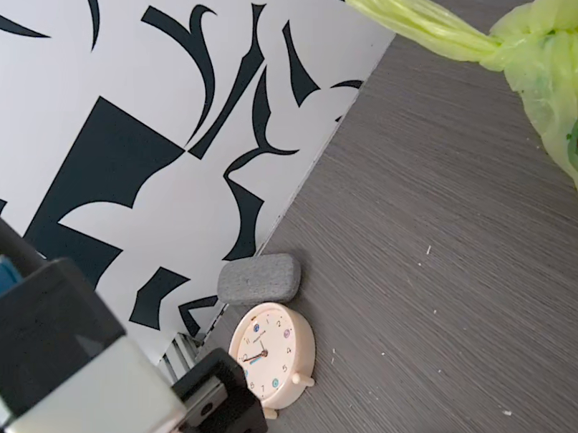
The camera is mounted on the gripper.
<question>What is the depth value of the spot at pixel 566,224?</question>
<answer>~17.6 inches</answer>
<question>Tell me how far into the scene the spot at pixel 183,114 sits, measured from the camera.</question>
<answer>~26.0 inches</answer>
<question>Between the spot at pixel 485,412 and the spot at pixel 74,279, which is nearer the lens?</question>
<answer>the spot at pixel 74,279</answer>
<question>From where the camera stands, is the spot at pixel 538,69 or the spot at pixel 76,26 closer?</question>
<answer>the spot at pixel 538,69</answer>
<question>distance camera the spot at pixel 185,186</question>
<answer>~27.6 inches</answer>
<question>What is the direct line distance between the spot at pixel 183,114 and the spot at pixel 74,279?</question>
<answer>~22.6 inches</answer>
